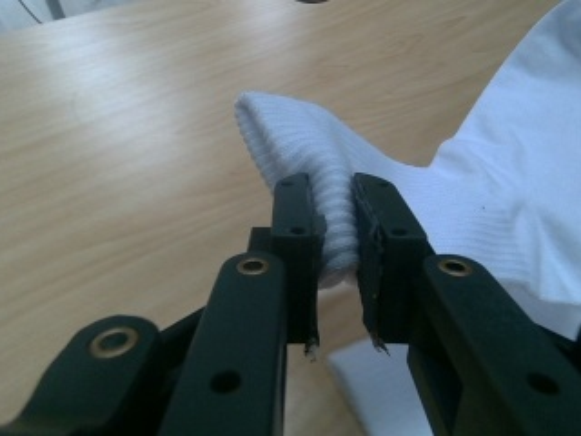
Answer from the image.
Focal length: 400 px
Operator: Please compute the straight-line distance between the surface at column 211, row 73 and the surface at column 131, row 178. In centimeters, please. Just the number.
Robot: 12.5
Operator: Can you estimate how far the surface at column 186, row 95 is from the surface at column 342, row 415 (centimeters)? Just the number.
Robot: 24.2
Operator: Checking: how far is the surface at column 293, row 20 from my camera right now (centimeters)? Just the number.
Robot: 38.2
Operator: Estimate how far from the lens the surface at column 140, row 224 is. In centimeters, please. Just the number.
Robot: 21.8
